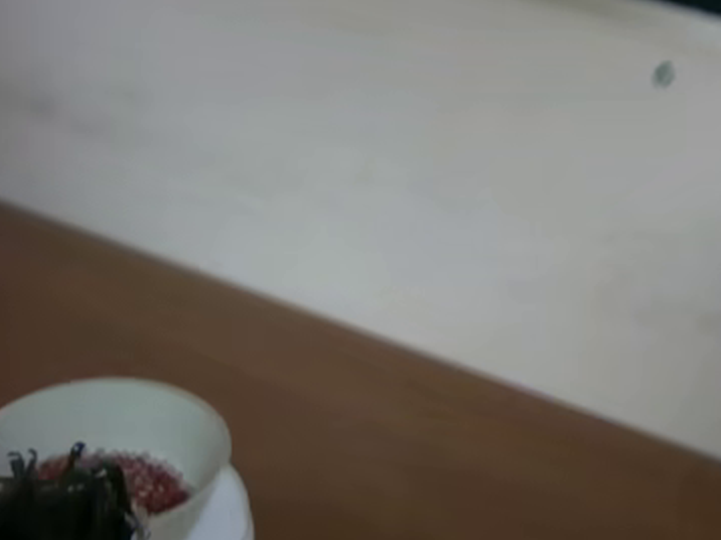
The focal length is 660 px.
Looking down the gripper's axis, how far ahead of the tips is the white bowl @ (123, 414)? Measure in centimetres.
=> 23.9 cm
Which side of the fingers is the white bowl @ (123, 414) on, and how far over? Measure in centimetres.
=> 19.6 cm left
